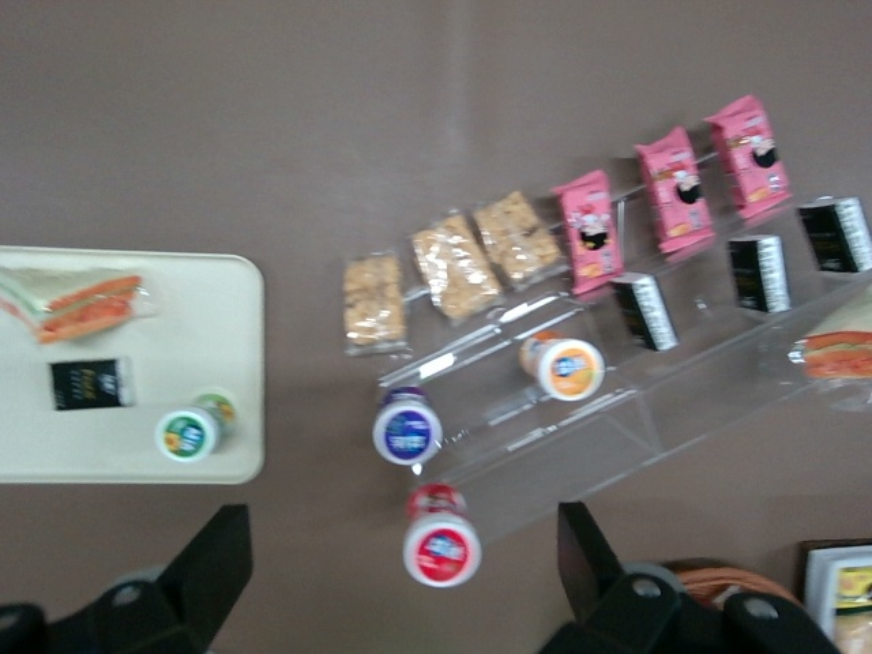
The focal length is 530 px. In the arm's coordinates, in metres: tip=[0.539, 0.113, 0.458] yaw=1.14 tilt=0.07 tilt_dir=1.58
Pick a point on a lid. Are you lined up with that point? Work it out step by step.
Lid: at (187, 432)
Going straight down, the gripper lands at: (411, 334)
Error right in the picture ~ -0.226 m
Error up in the picture ~ -0.084 m
Picture right, in the arm's axes = (cos(yaw), sin(yaw)) = (cos(1.14), sin(1.14)) = (0.418, 0.909)
Picture up, in the arm's axes = (-sin(yaw), cos(yaw)) = (-0.909, 0.418)
Move = error right * picture right + error up * picture up = -0.226 * (0.418, 0.909) + (-0.084) * (-0.909, 0.418) = (-0.018, -0.241) m
New position = tip + move = (0.539, 0.113) + (-0.018, -0.241) = (0.521, -0.128) m
Distance to move = sqrt((-0.018)**2 + (-0.241)**2) = 0.242 m
Lined up (within 0.02 m)? 0.242 >= 0.02, so no
